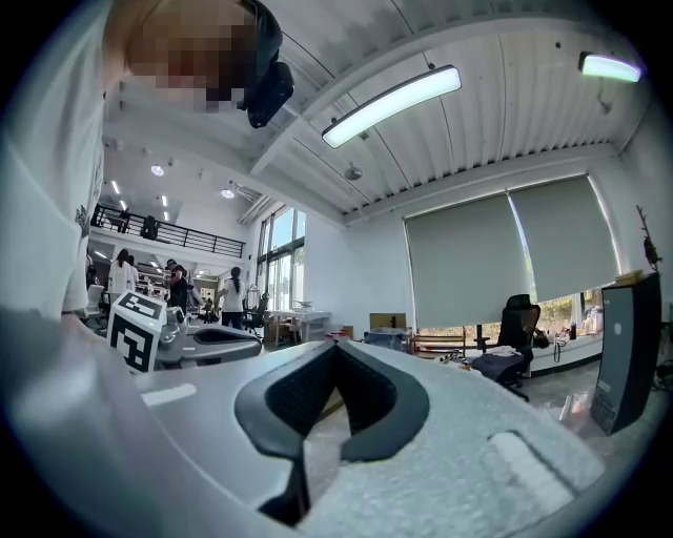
### The spot at 366,228 and the spot at 270,325: which one is nearer to the camera? Tell me briefly.
Looks like the spot at 366,228.

### Which object, the spot at 301,231 or the spot at 396,323, has more distance to the camera? Tell me briefly.
The spot at 301,231, by depth.

### How far is the spot at 410,215 from me, looking through this camera? Tell me briefly.
2.36 m or so.

### Could you tell me how far apart the spot at 396,323 and the spot at 294,119 really are? Tell me briefly.
Best guess: 2.63 m.

### Is the spot at 287,200 or the spot at 294,119 the nearer one? Answer in a sentence.
The spot at 294,119 is the nearer one.

### Between the spot at 270,325 and the spot at 287,200, what's the distance? Tell me briefly.
Best guess: 2.67 m.

